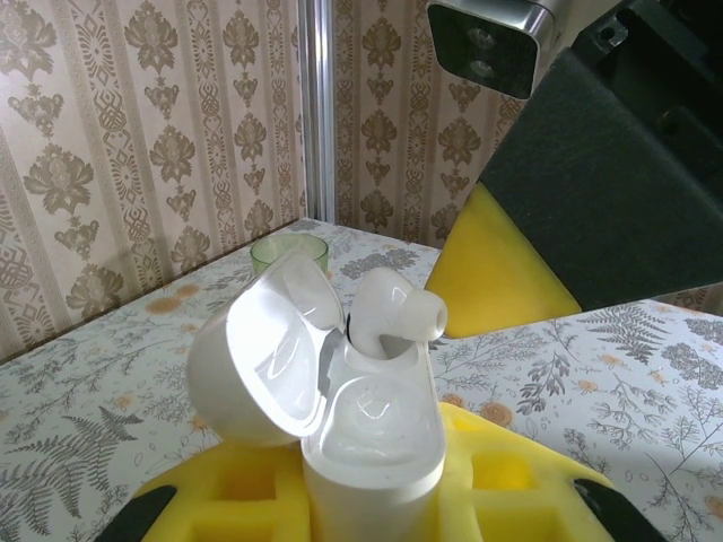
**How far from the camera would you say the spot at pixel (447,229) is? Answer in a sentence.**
Relative to the camera, the spot at pixel (447,229) sits at a depth of 748 mm.

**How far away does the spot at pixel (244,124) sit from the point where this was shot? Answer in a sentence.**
Relative to the camera, the spot at pixel (244,124) sits at a depth of 661 mm.

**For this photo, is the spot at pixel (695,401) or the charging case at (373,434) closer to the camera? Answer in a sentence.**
Measured from the camera, the closer of the spot at pixel (695,401) and the charging case at (373,434) is the charging case at (373,434).

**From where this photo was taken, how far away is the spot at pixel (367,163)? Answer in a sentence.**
The depth of the spot at pixel (367,163) is 778 mm.

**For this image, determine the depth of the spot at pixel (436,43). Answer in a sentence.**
The z-distance from the camera to the spot at pixel (436,43) is 166 mm.

